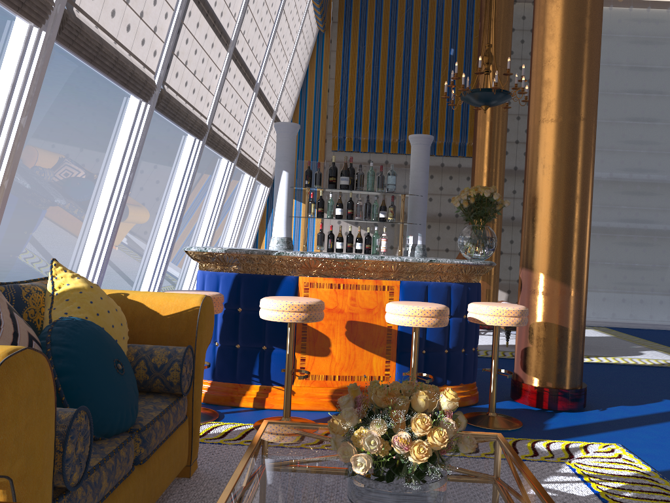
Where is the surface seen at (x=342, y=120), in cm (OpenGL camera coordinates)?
(-9, 245, -1039)

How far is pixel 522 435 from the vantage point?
11.8ft

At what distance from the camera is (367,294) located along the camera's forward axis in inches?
156

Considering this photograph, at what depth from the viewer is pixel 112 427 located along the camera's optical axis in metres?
1.90

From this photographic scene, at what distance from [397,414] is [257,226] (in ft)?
29.6

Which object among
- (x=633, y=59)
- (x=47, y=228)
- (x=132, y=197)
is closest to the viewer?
(x=633, y=59)

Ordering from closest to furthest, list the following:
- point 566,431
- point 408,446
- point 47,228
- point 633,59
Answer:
point 408,446
point 566,431
point 633,59
point 47,228

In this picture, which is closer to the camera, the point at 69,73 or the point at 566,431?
the point at 566,431

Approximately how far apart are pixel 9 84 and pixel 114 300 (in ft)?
4.32

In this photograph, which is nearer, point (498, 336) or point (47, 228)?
point (498, 336)

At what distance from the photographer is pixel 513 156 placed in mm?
10483

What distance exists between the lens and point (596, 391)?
4960mm

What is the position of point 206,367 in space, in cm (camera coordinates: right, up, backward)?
(-88, -68, -360)

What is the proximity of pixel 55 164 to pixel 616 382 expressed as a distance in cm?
2214

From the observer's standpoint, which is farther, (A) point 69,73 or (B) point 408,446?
(A) point 69,73

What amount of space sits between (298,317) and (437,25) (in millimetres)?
8527

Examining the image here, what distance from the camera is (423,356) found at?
4075 mm

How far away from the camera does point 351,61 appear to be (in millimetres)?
10376

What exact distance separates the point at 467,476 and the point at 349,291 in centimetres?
147

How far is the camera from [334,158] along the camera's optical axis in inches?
203

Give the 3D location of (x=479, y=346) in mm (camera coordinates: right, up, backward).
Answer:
(1605, -1076, -7069)

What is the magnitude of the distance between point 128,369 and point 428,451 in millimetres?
1120

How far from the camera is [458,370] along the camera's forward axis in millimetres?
4187
